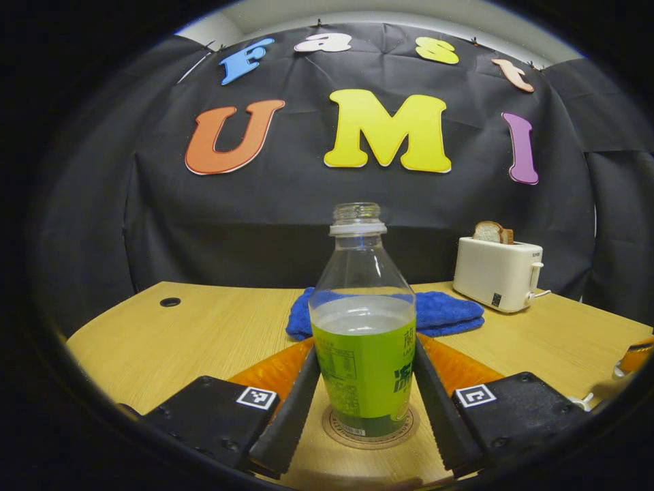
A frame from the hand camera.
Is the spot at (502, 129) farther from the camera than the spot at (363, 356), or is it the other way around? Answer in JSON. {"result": "spot at (502, 129)"}
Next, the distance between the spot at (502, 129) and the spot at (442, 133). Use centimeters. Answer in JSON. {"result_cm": 25.7}
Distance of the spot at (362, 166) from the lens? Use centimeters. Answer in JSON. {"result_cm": 47.8}
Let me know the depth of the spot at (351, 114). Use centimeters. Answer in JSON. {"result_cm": 46.3}
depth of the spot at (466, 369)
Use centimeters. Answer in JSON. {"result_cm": 7.4}
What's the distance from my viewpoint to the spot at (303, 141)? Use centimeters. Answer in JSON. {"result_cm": 48.6}
